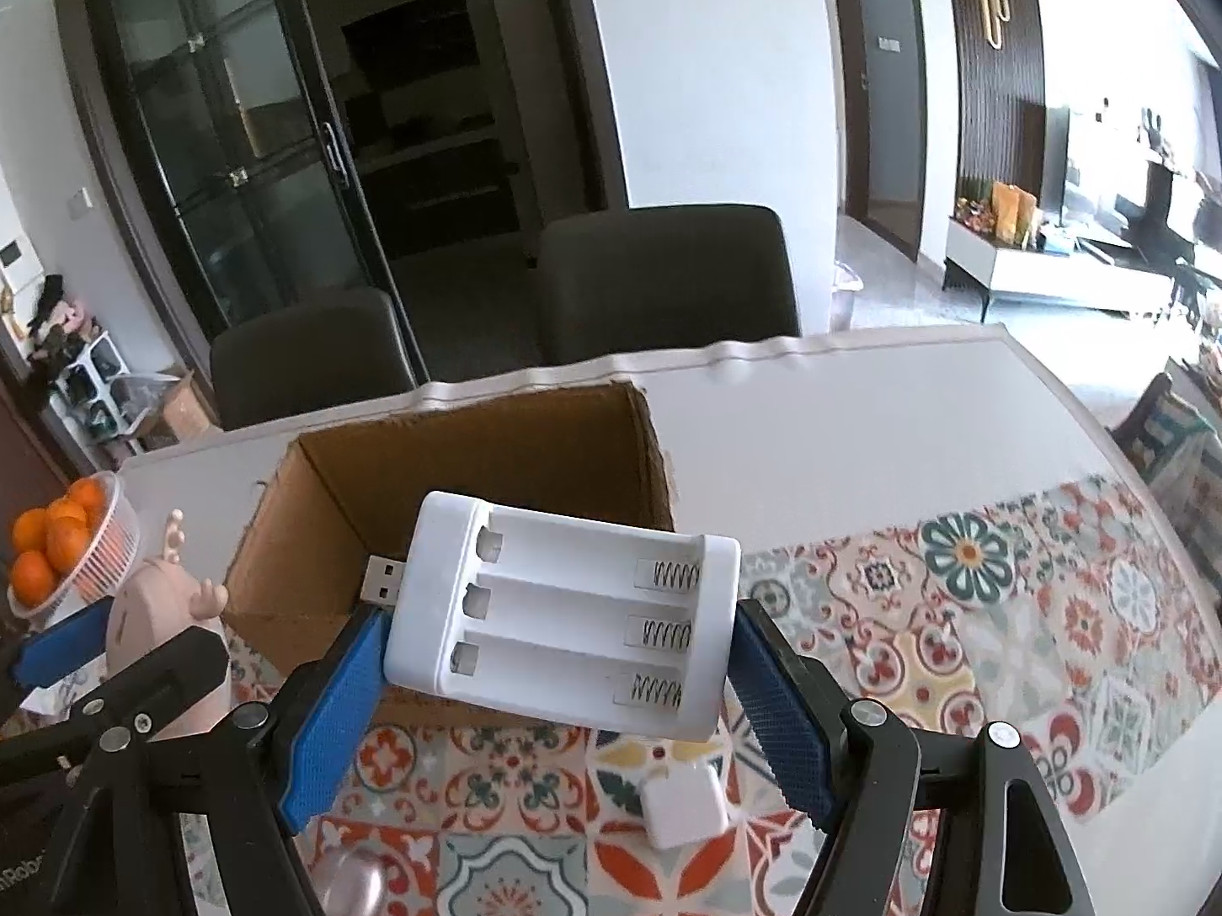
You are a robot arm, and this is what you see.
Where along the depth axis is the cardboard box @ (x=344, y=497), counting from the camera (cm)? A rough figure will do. 36 cm.
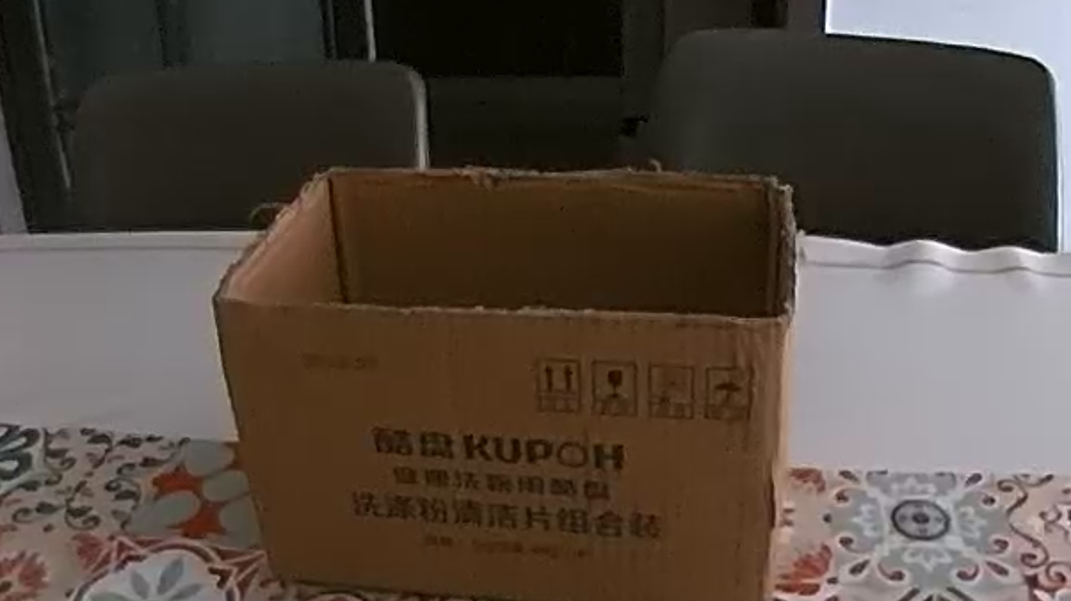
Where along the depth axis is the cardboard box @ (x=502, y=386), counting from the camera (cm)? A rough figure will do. 42 cm.
